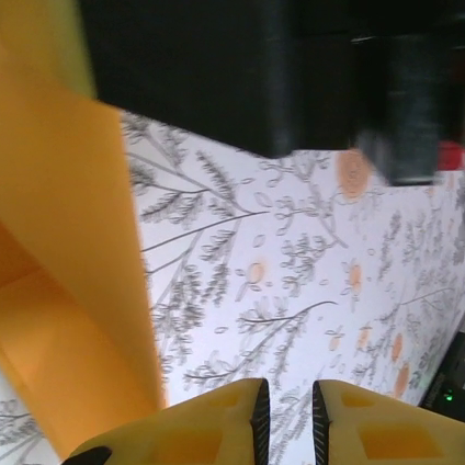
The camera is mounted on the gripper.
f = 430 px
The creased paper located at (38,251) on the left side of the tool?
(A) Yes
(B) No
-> A
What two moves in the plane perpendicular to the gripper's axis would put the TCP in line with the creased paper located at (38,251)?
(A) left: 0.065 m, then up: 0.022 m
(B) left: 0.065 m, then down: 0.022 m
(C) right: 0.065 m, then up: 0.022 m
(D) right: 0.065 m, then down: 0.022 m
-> A
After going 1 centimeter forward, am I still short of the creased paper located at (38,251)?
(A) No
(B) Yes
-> B
